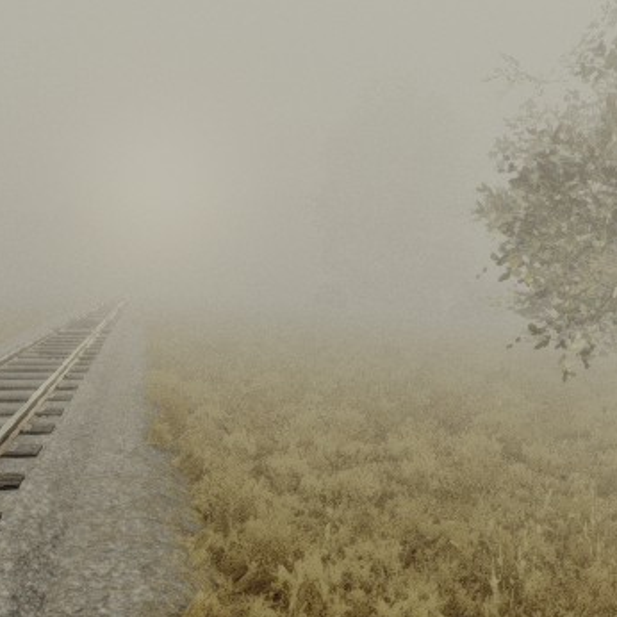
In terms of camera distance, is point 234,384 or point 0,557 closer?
point 0,557

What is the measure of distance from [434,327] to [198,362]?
20757 mm

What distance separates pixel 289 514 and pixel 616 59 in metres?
10.2

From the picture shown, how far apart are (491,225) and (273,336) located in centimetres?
1178

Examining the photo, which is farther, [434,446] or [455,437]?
[455,437]

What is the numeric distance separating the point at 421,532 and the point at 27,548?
12.2 ft

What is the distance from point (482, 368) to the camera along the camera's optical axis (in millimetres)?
17610

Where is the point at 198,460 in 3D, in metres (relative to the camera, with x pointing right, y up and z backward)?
(-1.50, -2.10, -7.45)

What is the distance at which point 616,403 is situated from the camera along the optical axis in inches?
538

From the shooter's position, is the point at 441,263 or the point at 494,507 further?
the point at 441,263

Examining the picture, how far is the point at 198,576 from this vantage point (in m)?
4.58

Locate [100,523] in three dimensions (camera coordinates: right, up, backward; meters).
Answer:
(-1.98, -2.05, -4.99)

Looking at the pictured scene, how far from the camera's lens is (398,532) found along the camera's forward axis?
18.4ft

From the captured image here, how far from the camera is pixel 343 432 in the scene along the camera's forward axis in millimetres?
9583

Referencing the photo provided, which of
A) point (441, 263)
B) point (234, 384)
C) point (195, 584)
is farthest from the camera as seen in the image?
point (441, 263)

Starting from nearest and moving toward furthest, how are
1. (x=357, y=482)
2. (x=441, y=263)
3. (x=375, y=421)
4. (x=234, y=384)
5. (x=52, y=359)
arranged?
(x=357, y=482)
(x=375, y=421)
(x=234, y=384)
(x=52, y=359)
(x=441, y=263)

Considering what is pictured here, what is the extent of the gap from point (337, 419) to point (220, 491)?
15.9ft

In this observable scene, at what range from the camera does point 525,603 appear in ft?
15.8

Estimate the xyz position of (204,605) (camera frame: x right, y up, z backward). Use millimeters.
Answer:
(-736, -2114, -3757)

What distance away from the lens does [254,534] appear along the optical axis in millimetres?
5199

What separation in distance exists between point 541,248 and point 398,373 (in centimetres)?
642

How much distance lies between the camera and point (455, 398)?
38.4 feet
